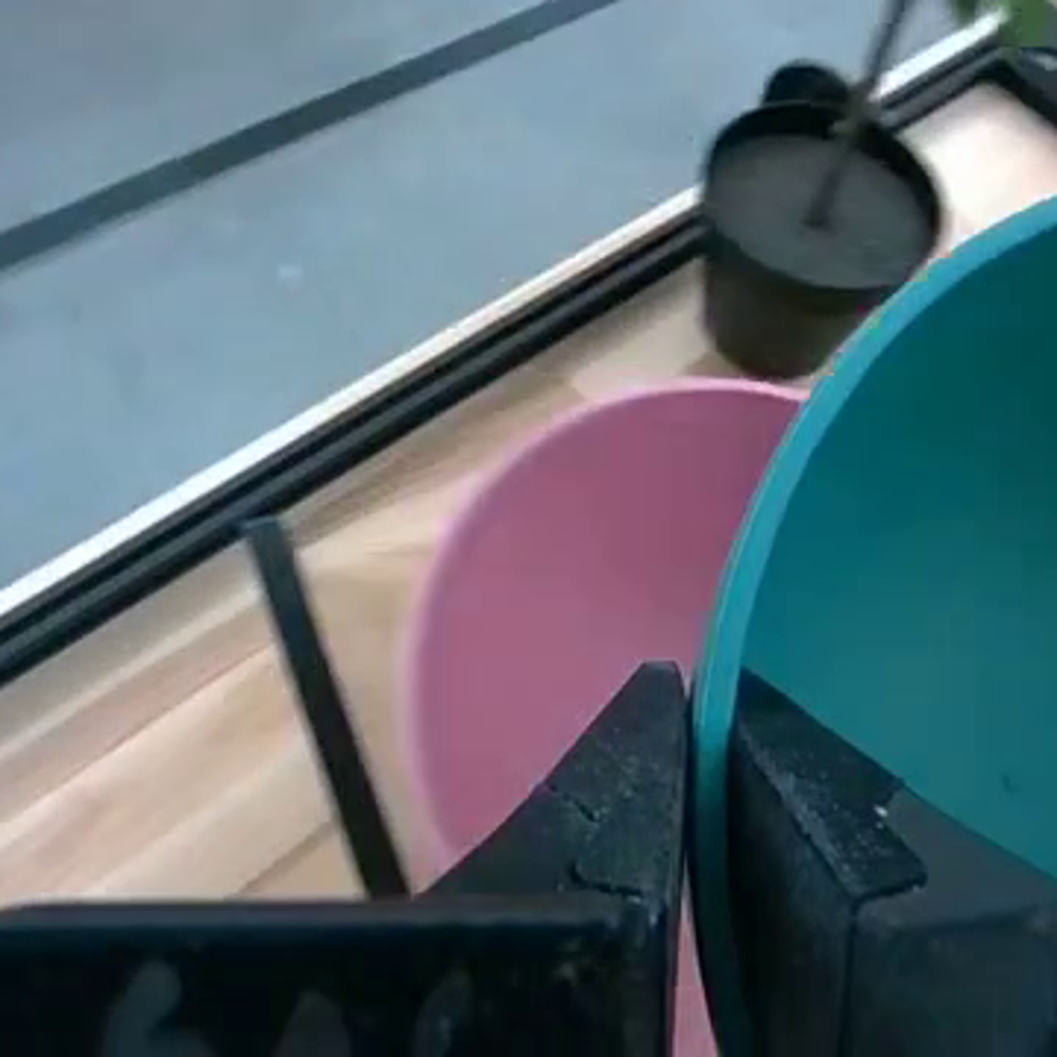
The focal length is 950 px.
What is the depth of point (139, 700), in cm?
41.3
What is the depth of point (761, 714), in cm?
9.0
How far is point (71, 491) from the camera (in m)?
1.337
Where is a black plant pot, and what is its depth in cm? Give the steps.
Pixel: (797, 280)
Endpoints: (706, 240), (935, 240)
Size in pixels = 935 - 706 = 229 px
Real size: about 11.3 cm
Distance = focal length * real size / size in pixels = 950 * 11.3 / 229 = 46.9 cm
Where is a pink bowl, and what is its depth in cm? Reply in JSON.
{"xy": [571, 591], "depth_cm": 23.1}
